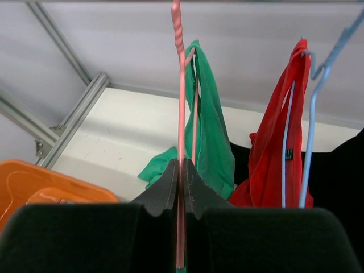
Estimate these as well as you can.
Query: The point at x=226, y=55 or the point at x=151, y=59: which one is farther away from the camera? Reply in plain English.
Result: That would be the point at x=151, y=59.
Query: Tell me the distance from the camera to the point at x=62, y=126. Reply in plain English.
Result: 0.719 meters from the camera.
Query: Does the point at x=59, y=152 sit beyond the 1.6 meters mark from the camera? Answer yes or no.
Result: No
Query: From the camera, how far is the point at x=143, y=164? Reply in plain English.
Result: 0.641 meters from the camera.
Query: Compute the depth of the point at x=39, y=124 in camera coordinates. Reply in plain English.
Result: Its depth is about 0.615 meters.
